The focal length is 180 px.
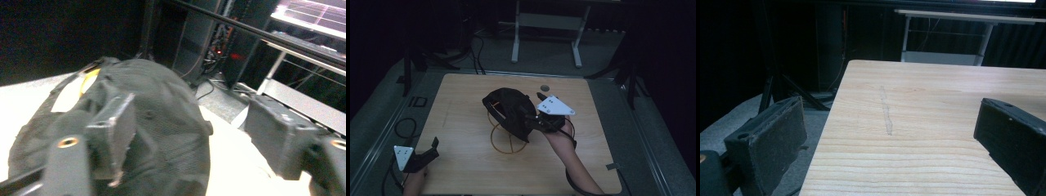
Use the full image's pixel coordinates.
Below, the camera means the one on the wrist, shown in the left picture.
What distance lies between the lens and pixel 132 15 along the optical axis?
1.38 meters

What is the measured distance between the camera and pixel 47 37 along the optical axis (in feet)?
3.16

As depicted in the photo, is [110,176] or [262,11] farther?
[262,11]

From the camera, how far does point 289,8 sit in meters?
1.29

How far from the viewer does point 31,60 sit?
95.4 centimetres

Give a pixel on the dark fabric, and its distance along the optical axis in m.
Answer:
(163, 135), 0.138 m

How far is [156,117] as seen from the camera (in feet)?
0.44

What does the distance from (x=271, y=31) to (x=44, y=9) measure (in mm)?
1556

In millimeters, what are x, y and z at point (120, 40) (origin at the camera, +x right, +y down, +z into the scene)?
(-416, -457, 1409)

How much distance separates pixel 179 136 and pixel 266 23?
1.62 m

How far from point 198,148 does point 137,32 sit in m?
1.53

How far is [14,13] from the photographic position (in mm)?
799

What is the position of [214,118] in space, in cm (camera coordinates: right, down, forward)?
(13.1, 6.5, 55.0)

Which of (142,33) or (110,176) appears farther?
(142,33)

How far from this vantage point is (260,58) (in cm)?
177.9

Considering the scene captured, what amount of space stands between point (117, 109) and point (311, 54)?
1.16m

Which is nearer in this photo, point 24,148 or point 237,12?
point 24,148

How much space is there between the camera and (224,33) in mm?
1752
